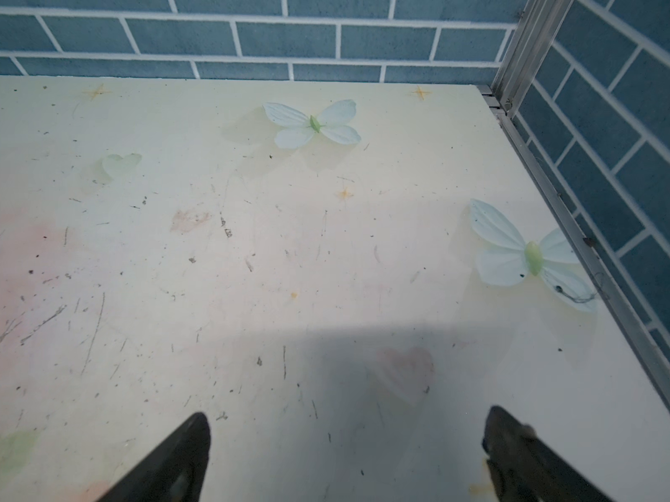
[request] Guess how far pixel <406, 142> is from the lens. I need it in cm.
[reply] Around 30.9cm.
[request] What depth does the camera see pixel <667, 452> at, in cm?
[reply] The depth is 15.1cm.
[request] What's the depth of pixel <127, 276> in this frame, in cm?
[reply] Estimated at 20.5cm.
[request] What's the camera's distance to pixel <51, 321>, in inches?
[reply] That's 7.3in.
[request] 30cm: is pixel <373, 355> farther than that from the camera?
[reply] No.
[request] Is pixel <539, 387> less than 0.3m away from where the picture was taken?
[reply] Yes.
